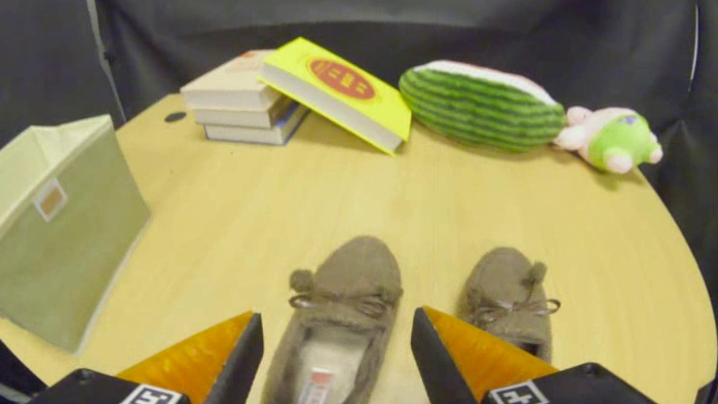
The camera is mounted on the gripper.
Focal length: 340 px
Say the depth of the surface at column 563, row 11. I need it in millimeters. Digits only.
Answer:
539
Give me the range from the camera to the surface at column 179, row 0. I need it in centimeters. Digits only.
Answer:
64
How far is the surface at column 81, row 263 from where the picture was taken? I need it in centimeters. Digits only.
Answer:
27
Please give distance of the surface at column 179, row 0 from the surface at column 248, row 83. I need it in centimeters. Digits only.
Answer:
50
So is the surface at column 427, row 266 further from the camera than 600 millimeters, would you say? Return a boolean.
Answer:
False
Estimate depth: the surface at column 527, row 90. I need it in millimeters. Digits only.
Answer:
456
